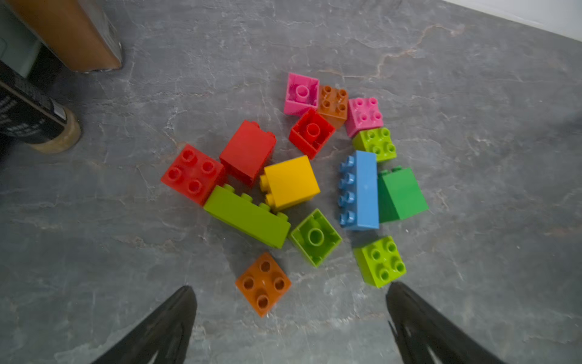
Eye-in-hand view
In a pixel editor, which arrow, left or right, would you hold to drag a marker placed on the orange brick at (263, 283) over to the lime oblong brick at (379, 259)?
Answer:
right
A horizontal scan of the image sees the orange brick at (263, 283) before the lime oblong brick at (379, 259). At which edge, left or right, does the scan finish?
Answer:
right
